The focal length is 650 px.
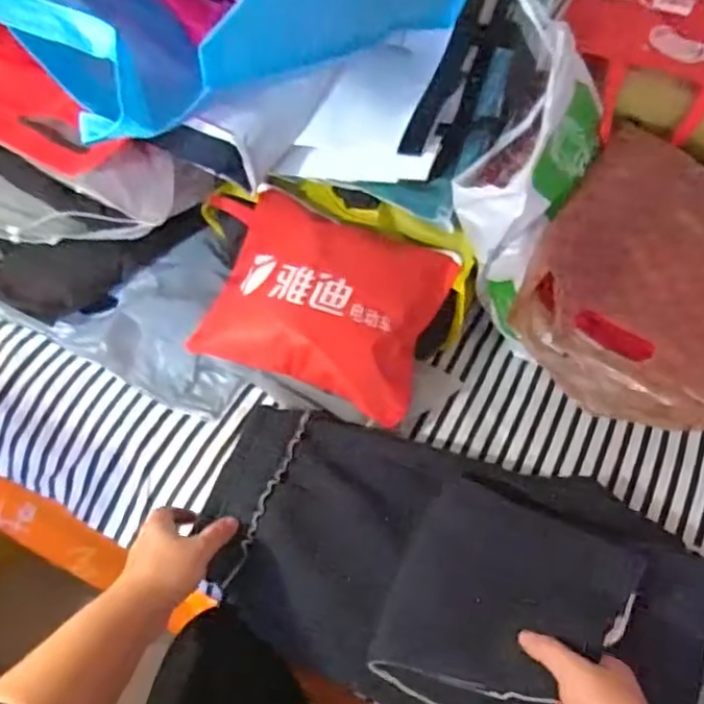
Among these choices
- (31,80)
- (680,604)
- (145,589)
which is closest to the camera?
(145,589)

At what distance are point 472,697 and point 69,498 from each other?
0.448 meters

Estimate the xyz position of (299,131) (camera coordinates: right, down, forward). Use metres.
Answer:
(-0.052, -0.219, 0.690)

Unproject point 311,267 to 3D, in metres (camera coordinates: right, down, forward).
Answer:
(-0.040, -0.081, 0.663)

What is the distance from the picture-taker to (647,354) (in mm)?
635

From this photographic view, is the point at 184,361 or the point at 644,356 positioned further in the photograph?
the point at 184,361

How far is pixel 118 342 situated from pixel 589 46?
632 millimetres

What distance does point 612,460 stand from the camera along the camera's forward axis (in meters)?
0.691

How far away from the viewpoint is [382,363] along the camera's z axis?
66.3cm

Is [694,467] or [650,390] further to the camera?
[694,467]

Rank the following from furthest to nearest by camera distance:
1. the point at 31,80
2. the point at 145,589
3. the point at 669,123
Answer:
the point at 669,123, the point at 31,80, the point at 145,589

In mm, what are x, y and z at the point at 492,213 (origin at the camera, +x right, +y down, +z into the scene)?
(136, -130, 641)

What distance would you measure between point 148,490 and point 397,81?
1.577ft

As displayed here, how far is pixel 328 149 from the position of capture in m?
0.698

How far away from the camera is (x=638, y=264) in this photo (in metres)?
0.659

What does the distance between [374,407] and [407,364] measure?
0.192 ft

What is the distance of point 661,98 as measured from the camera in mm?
795

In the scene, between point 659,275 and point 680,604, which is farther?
point 659,275

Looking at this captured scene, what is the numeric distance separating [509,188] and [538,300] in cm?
12.3

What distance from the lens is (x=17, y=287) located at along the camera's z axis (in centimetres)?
70.7

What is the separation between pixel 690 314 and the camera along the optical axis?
65.1 cm

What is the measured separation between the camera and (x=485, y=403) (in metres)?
0.740

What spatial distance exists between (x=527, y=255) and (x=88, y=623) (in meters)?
0.520
